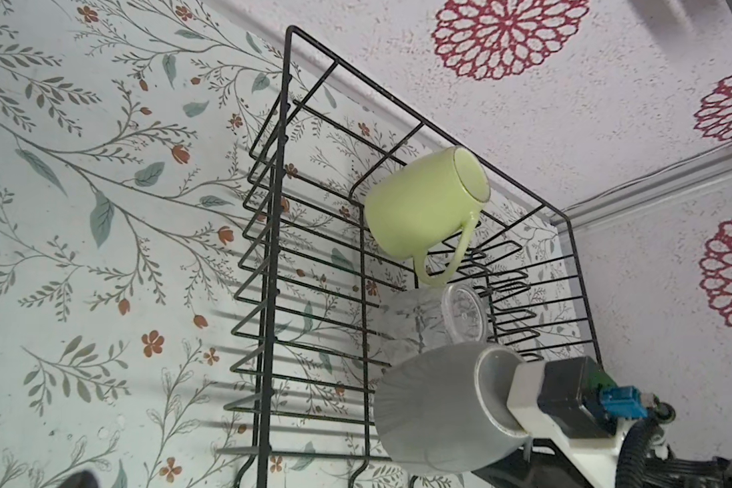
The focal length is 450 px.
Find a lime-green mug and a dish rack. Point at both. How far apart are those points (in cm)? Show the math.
Lime-green mug: pixel (423, 203), depth ≈ 41.2 cm
Dish rack: pixel (326, 148), depth ≈ 48.1 cm
Difference in the image plane ≈ 10.9 cm
Depth difference = 48.1 - 41.2 = 6.9 cm
Straight-line distance = sqrt(difference in the image plane^2 + depth difference^2) = sqrt(10.9^2 + 6.9^2) = 12.9 cm
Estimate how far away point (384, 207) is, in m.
0.445
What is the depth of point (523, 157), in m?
0.714
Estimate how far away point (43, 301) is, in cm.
27.9
